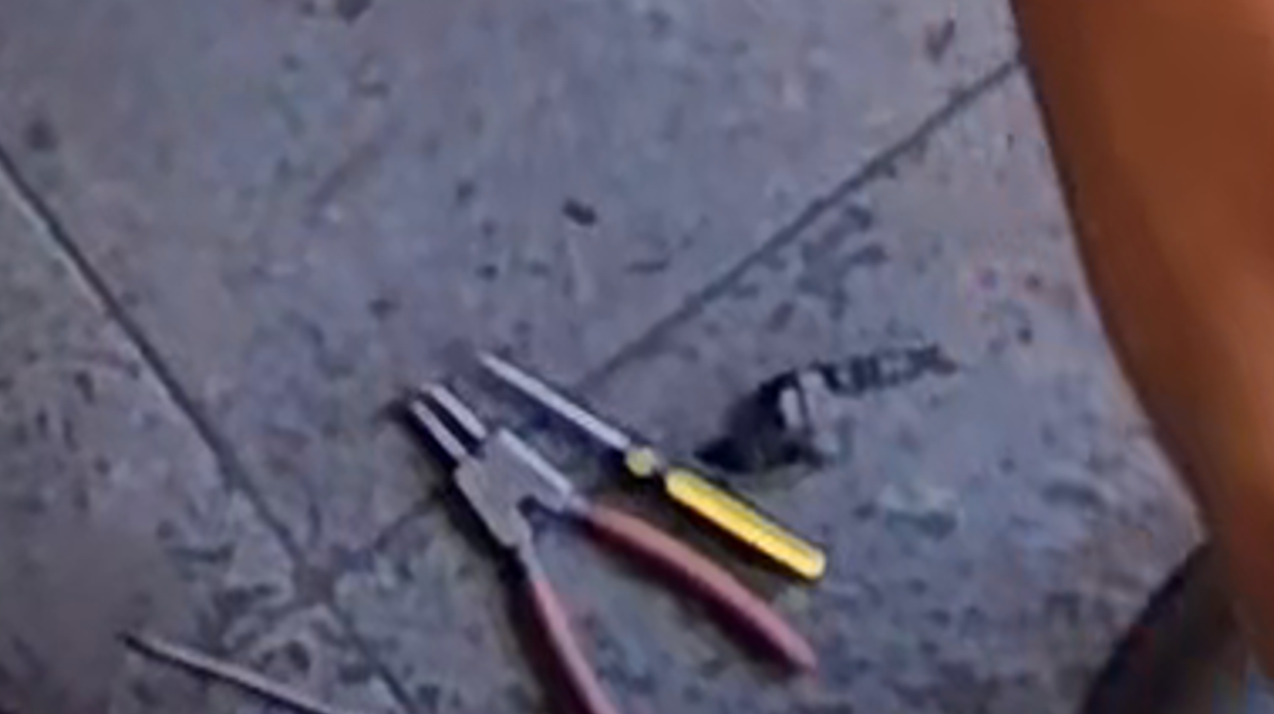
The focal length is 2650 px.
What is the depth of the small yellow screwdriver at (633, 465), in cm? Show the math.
Edges: (473, 353), (824, 573)
Actual span across the view ≈ 12.4 cm
Apparent span = sqrt((824 - 473)^2 + (573 - 353)^2) = 414 px
Distance = focal length * actual span / apparent span = 2650 * 12.4 / 414 = 79.4 cm
